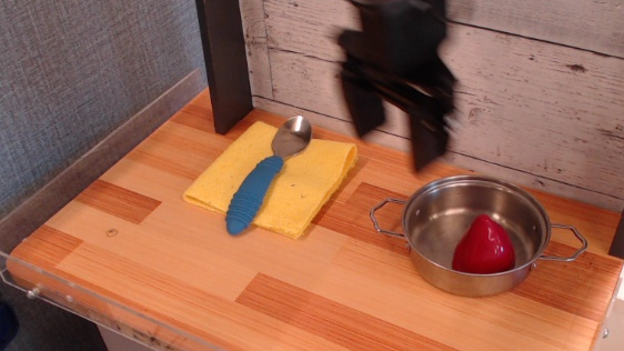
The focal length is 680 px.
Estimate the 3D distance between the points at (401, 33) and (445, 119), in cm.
5.3
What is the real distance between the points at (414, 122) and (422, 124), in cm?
0.6
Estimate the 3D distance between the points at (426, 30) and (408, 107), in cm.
4.5
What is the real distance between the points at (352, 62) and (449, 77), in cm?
7.8
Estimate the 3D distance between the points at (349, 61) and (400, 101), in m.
0.05
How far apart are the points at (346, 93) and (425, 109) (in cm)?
7.3
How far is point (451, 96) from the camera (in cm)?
38.4
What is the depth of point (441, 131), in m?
0.41
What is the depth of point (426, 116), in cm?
37.9
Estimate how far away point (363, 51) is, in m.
0.39
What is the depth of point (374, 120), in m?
0.45
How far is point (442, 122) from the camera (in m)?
0.38
